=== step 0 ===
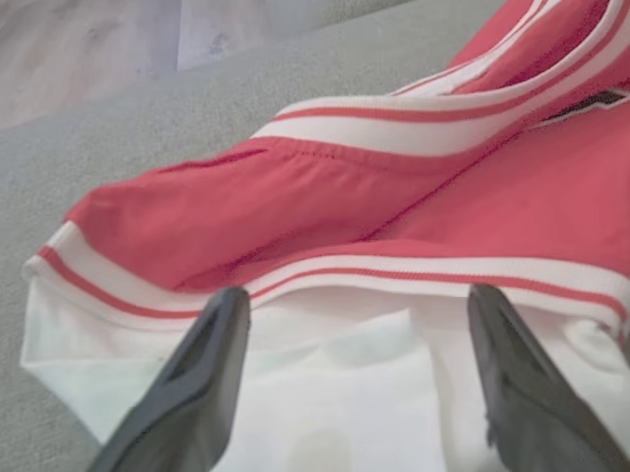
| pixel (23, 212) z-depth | 248 mm |
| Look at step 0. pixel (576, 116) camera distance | 177 mm |
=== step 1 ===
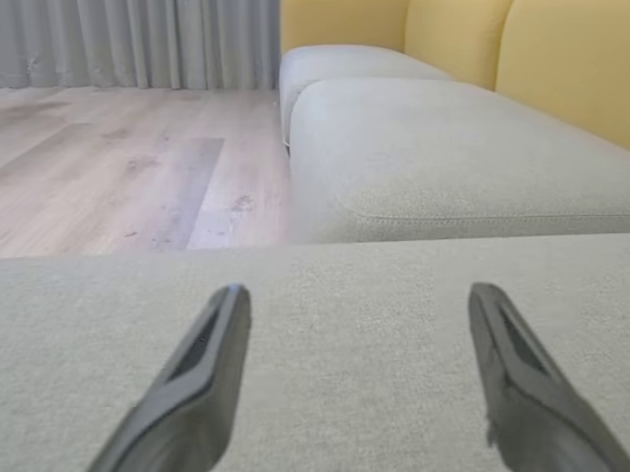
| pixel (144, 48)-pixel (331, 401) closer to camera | Pixel (331, 401) |
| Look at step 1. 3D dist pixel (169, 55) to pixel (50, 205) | 2155 mm |
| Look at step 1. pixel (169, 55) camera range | 3514 mm |
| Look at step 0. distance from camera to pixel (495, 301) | 99 mm |
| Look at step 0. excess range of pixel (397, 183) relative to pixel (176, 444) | 85 mm |
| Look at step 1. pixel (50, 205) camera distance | 1619 mm |
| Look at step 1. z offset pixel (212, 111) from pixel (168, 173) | 1004 mm |
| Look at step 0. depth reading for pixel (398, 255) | 134 mm |
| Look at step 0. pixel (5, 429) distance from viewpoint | 153 mm |
